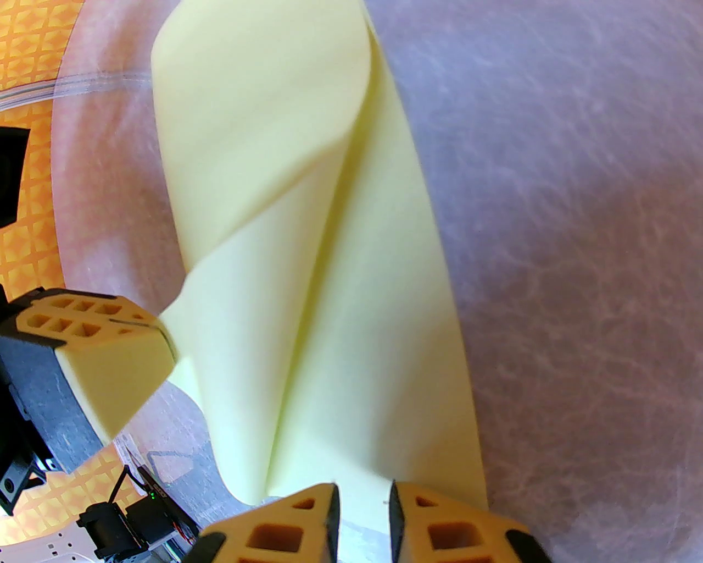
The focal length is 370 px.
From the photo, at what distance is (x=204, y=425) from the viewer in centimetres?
16.8

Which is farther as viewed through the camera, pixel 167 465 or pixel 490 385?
pixel 167 465

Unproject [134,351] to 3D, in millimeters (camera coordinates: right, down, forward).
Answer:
(-70, 16, 99)

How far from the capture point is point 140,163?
0.140 metres

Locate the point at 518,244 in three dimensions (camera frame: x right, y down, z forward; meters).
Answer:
(0.026, -0.009, 0.055)

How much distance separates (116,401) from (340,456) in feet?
0.236

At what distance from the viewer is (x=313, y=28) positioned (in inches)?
2.56

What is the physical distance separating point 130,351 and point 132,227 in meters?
0.098

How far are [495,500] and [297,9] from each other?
12.5 centimetres

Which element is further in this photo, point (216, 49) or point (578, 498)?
point (216, 49)

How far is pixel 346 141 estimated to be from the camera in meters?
0.068

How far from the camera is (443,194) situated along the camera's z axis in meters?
0.061

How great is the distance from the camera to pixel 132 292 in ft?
0.614

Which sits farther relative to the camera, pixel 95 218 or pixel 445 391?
pixel 95 218

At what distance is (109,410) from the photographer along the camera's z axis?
3.58 inches

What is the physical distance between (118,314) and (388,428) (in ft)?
0.330

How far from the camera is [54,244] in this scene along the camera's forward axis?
48.7cm
